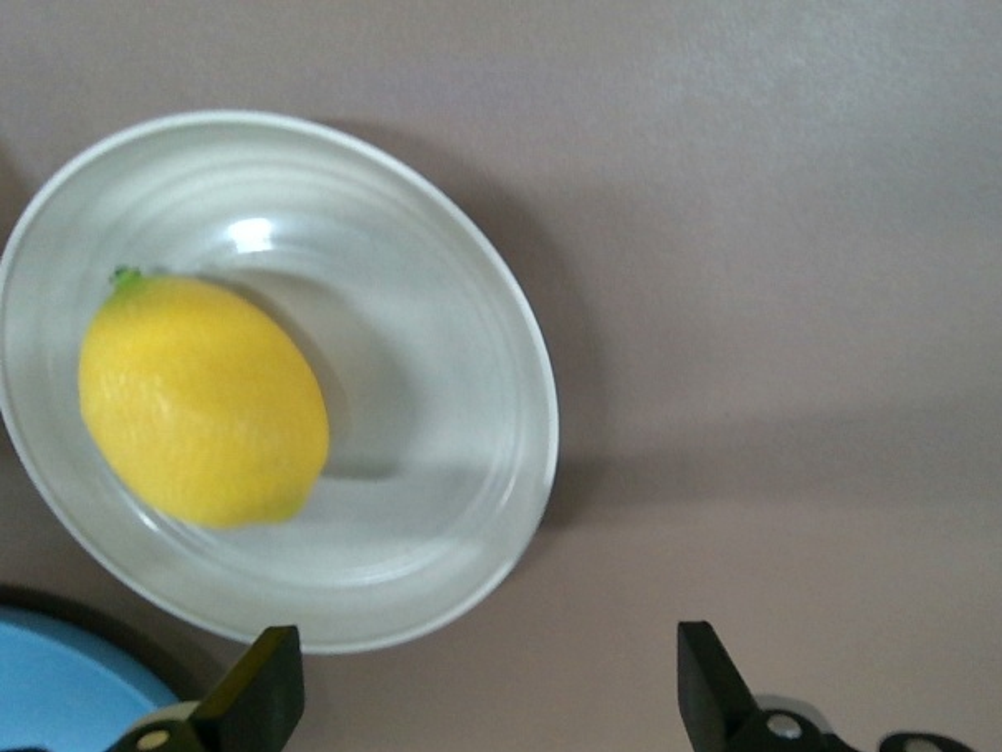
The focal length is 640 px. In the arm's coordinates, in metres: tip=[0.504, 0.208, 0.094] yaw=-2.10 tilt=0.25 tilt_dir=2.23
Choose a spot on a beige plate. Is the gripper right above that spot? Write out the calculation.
Beige plate: at (465, 430)
Going straight down, the gripper lands at: (520, 494)
Gap right in the image ~ -0.021 m
Gap up in the image ~ 0.020 m
Image right, in the arm's axes = (cos(yaw), sin(yaw)) = (cos(-2.10), sin(-2.10)) = (-0.505, -0.863)
Image up, in the arm's axes = (-sin(yaw), cos(yaw)) = (0.863, -0.505)
Move = gap right * image right + gap up * image up = -0.021 * (-0.505, -0.863) + 0.020 * (0.863, -0.505) = (0.028, 0.008) m
Target = tip + move = (0.504, 0.208) + (0.028, 0.008) = (0.532, 0.216) m
Distance to move = sqrt(0.028**2 + 0.008**2) = 0.029 m
Lined up (within 0.02 m)? 0.029 >= 0.02, so no
